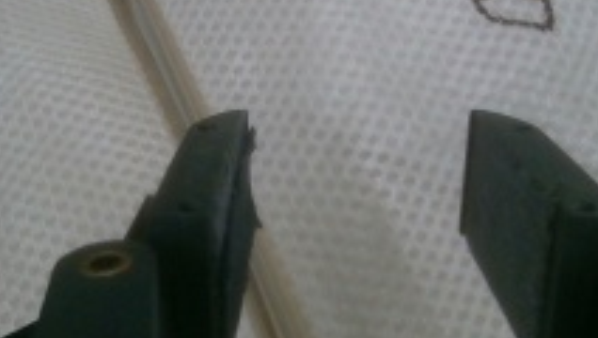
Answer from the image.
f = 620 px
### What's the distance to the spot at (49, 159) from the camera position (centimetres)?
about 16.6 cm

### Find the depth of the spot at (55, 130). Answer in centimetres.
about 17.0 cm

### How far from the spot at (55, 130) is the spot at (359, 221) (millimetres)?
about 88 mm

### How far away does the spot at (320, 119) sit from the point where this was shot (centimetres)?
about 15.6 cm

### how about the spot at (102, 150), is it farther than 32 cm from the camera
no

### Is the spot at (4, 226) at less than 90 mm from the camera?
no

